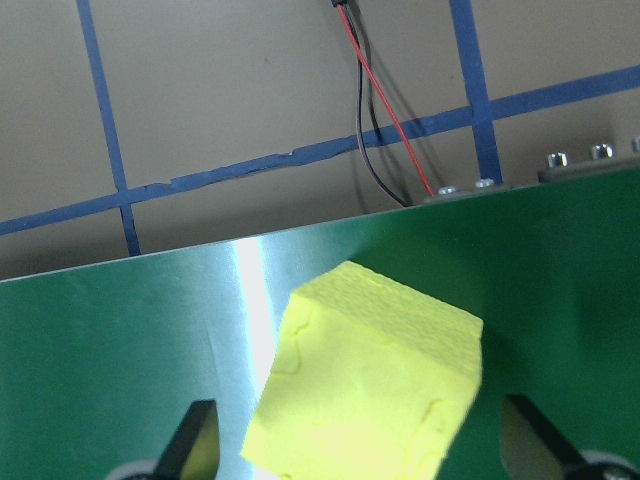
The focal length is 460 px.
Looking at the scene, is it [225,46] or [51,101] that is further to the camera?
[51,101]

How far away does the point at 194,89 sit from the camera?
0.293 m

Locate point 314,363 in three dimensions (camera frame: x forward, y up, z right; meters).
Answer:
(0.135, -0.036, -0.003)

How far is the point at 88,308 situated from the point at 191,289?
6.9cm

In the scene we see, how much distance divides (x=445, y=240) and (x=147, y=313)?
0.154 meters

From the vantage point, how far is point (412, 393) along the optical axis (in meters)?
0.126

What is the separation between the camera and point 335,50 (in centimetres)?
26.0

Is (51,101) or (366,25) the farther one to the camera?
(51,101)

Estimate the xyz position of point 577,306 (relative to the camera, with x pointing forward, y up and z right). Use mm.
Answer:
(170, -25, 93)

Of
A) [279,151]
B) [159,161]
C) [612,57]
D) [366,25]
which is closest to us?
[612,57]

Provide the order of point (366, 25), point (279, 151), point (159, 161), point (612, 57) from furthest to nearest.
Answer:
point (159, 161)
point (279, 151)
point (366, 25)
point (612, 57)

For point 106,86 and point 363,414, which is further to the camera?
point 106,86

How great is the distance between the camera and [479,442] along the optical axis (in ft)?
0.614

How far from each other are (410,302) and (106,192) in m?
0.249

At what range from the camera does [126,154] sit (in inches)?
12.49

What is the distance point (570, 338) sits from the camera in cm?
17.2

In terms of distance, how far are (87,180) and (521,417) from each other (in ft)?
1.037

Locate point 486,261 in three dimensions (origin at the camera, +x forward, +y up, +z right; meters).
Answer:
(0.180, -0.009, 0.063)

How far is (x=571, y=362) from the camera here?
17.3cm

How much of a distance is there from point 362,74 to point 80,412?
248 millimetres

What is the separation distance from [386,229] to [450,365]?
77mm

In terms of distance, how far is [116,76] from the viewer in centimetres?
31.2

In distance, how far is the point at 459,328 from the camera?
16.2 centimetres
